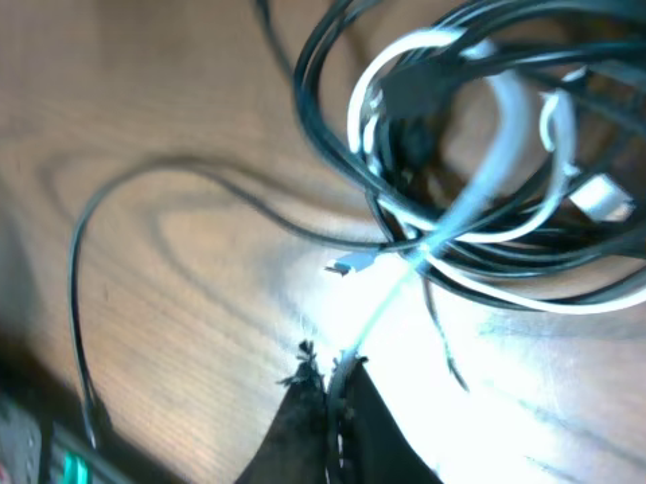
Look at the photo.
- farther target (pixel (438, 331), pixel (285, 464)): pixel (438, 331)
- pixel (58, 219) distance from lens: 0.317m
- true distance pixel (424, 369) to pixel (58, 219): 0.278m
- pixel (557, 237) observed depth: 0.170m
- farther of pixel (181, 211) and pixel (308, 235): pixel (181, 211)
- pixel (424, 369) depth: 0.202m
- Euclidean distance pixel (438, 331) to pixel (181, 211): 0.162m
